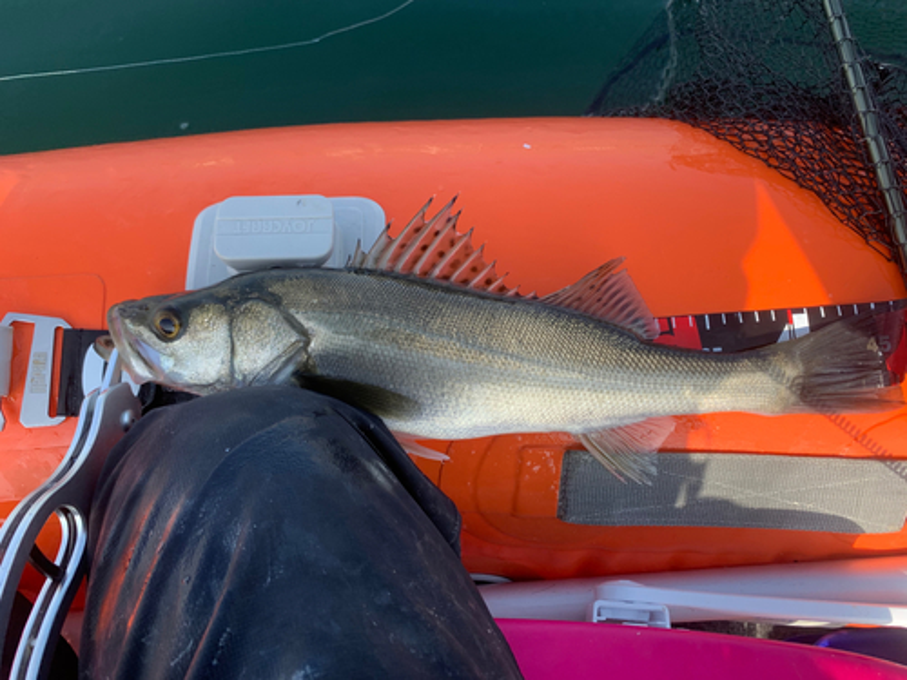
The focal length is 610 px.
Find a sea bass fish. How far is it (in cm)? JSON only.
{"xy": [479, 347], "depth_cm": 33.8}
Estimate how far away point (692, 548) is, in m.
0.404
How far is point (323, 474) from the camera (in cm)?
23.2
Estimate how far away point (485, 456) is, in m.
0.393
